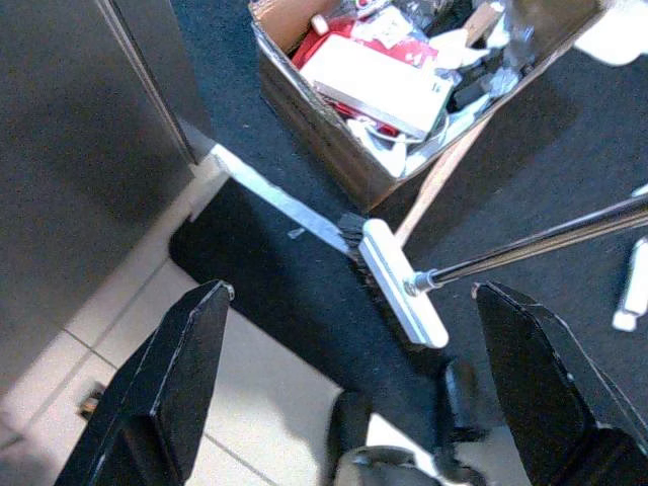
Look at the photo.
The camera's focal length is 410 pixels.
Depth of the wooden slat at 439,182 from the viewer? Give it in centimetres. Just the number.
77
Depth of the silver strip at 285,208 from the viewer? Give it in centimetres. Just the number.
71
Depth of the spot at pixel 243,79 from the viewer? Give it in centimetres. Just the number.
74
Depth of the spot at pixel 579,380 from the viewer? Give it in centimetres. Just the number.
7
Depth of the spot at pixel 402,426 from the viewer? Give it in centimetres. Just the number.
68
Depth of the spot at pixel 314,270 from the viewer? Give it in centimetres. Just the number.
71
